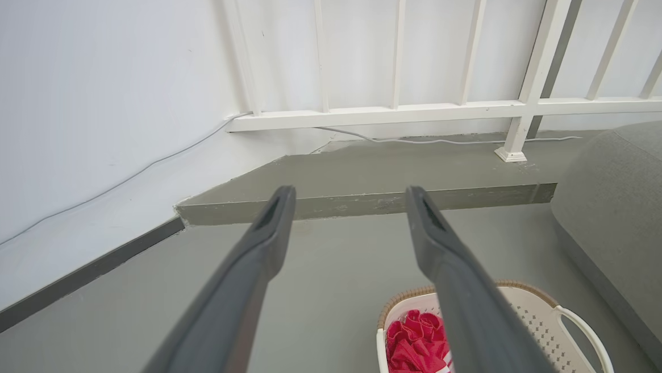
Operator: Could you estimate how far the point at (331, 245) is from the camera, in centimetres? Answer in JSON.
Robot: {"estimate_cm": 71}
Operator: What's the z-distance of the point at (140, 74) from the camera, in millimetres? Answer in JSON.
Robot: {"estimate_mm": 570}
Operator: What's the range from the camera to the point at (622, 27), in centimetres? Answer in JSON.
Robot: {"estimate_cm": 63}
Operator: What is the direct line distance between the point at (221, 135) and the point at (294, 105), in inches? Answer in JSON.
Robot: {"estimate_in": 10}
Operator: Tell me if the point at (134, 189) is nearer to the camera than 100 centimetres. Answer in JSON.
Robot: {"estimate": true}
